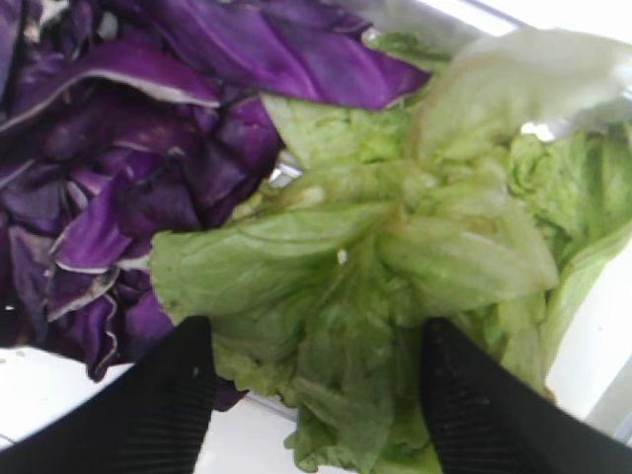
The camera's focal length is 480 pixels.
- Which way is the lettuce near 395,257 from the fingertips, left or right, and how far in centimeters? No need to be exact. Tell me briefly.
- Something like 2 centimetres to the right.
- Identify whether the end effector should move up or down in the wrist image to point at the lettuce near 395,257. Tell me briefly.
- It's up.
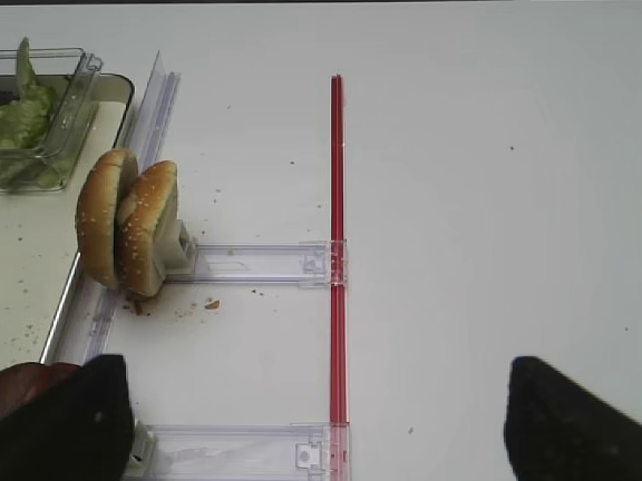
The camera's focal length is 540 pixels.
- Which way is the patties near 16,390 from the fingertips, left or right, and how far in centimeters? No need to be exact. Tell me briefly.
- Something like 15 centimetres to the left.
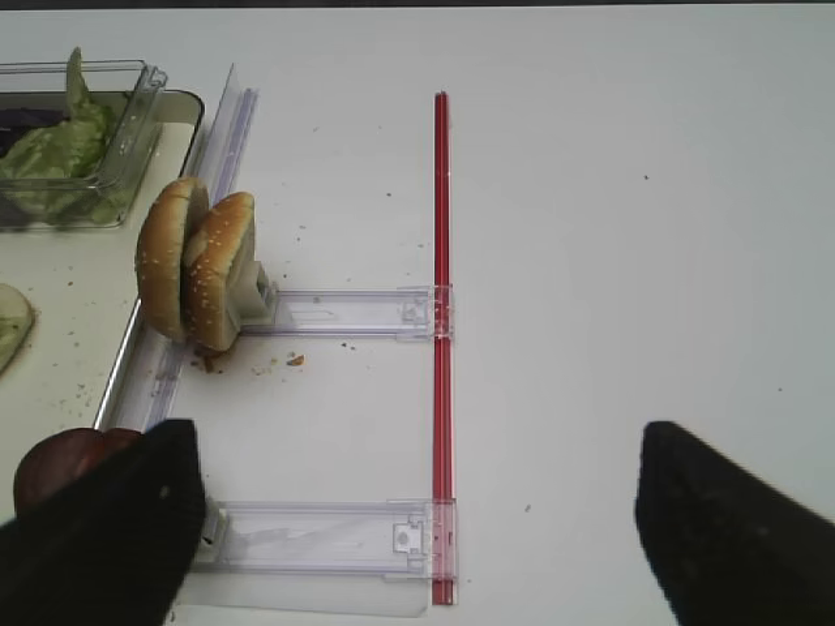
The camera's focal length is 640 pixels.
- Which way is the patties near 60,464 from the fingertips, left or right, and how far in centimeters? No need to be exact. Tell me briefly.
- Something like 16 centimetres to the left.
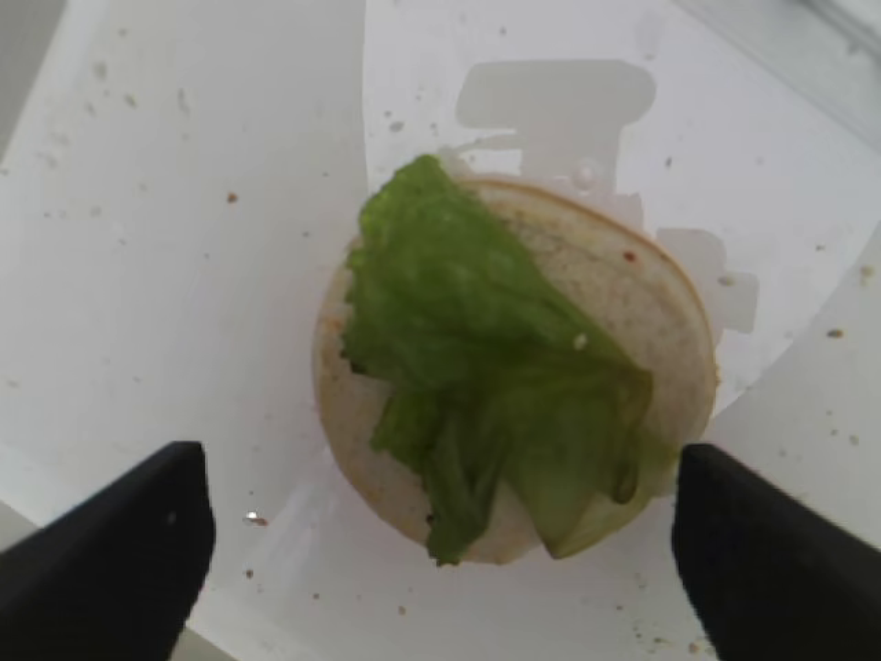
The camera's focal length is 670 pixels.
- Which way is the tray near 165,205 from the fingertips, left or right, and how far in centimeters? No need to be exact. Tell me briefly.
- Something like 7 centimetres to the left.
